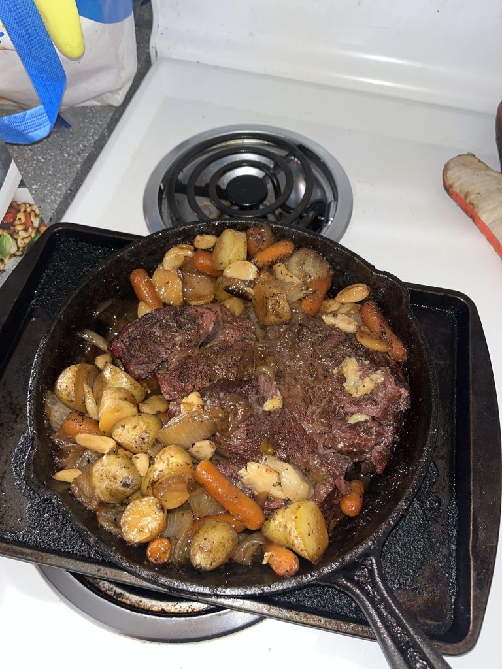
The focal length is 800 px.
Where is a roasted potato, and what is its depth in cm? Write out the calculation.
Position in the image: (299, 529)
Endpoints: (269, 516), (327, 542)
Size in the image = sqrt((327 - 269)**2 + (542 - 516)**2) = 64 px
Physical size ~ 5.0 cm
Depth = focal length * physical size / size in the image = 800 * 5.0 / 64 = 62.5 cm
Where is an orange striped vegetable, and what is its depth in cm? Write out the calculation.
Position in the image: (229, 496)
Endpoints: (197, 466), (261, 526)
Size in the image = sqrt((261 - 197)**2 + (526 - 466)**2) = 88 px
Physical size ~ 7.0 cm
Depth = focal length * physical size / size in the image = 800 * 7.0 / 88 = 63.6 cm
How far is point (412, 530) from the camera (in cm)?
66.7
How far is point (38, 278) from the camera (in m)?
0.79
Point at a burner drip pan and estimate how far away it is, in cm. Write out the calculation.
Position in the image: (144, 609)
Endpoints: (42, 575), (259, 621)
Size in the image = sqrt((259 - 42)**2 + (621 - 575)**2) = 222 px
Physical size ~ 17.9 cm
Depth = focal length * physical size / size in the image = 800 * 17.9 / 222 = 64.5 cm
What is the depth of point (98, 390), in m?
0.68
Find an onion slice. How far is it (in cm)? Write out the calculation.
Position in the image: (187, 428)
Endpoints: (157, 438), (216, 421)
Size in the image = sqrt((216 - 157)**2 + (438 - 421)**2) = 61 px
Physical size ~ 5.0 cm
Depth = focal length * physical size / size in the image = 800 * 5.0 / 61 = 65.6 cm
